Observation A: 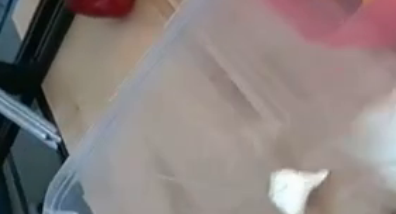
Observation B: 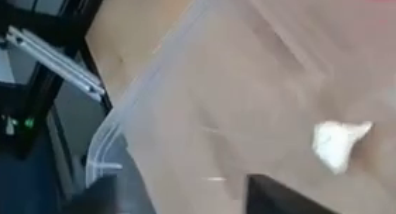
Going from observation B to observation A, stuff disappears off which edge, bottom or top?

bottom

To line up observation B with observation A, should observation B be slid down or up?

down

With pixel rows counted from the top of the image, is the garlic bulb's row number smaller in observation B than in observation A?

yes

